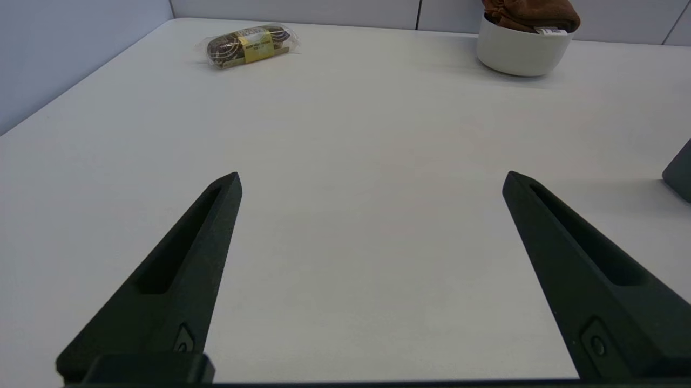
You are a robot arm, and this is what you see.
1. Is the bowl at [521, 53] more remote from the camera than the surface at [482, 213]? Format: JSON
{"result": true}
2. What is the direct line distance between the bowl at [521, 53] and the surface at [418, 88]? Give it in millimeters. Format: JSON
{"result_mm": 132}
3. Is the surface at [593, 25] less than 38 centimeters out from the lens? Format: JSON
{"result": false}
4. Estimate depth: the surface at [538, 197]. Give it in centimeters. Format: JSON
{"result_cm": 10.5}
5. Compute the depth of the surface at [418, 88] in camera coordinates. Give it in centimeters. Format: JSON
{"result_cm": 40.7}
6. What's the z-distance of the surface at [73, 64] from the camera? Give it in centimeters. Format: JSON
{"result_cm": 39.0}
